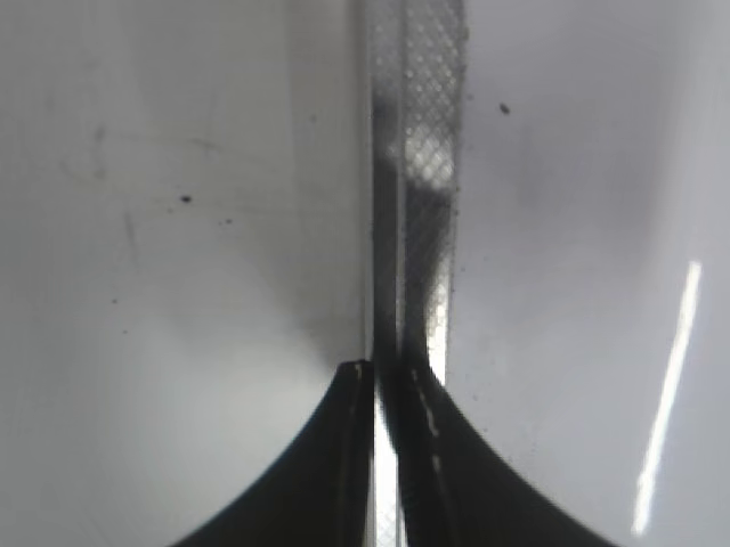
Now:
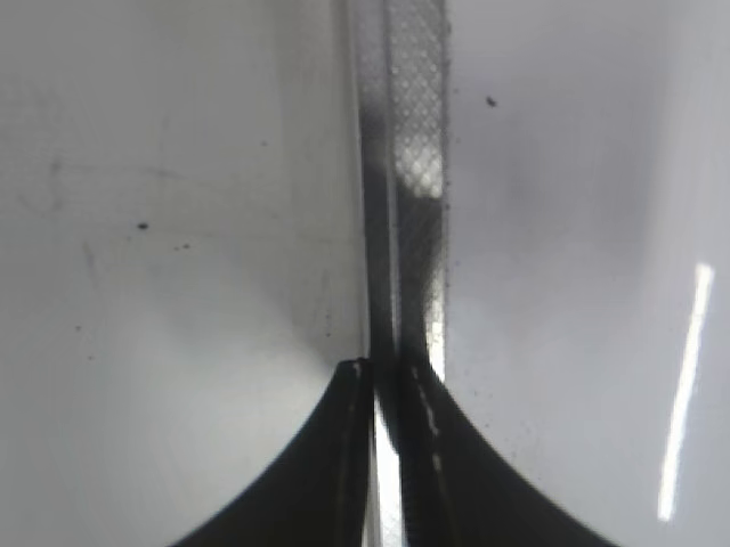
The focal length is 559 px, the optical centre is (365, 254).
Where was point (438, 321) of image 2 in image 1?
[441, 326]
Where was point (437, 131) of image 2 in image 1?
[449, 136]
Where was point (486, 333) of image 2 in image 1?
[488, 338]
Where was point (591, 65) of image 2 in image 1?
[604, 75]
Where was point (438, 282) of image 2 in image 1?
[443, 287]
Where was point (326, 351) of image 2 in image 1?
[330, 350]
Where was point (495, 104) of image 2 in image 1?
[508, 111]
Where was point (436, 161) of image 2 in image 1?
[447, 166]
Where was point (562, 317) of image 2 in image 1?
[565, 324]
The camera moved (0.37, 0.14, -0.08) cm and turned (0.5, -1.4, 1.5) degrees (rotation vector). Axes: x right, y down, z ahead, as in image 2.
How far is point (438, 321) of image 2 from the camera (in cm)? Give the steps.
In image 1: (441, 326)
Lens distortion: small
Without the rotation = (441, 326) rotated by (-0.5, 1.4, -1.5) degrees = (457, 329)
Disparity in x = 457 - 438 = 19 px
Pixels from centre = 457 - 365 = 92 px
Depth = (focal length · move right - pixels from centre · move ahead) / disparity = (559 · 0.37 - 92 · (-0.08)) / 19 = (206.83 - (-7.36)) / 19 = 214.19 / 19 = 11.3 cm
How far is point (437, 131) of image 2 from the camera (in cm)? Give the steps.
In image 1: (449, 136)
Lens distortion: small
Without the rotation = (449, 136) rotated by (-0.5, 1.4, -1.5) degrees = (460, 138)
Disparity in x = 460 - 437 = 23 px
Pixels from centre = 460 - 365 = 95 px
Depth = (focal length · move right - pixels from centre · move ahead) / disparity = (559 · 0.37 - 95 · (-0.08)) / 23 = (206.83 - (-7.6)) / 23 = 214.43 / 23 = 9.3 cm
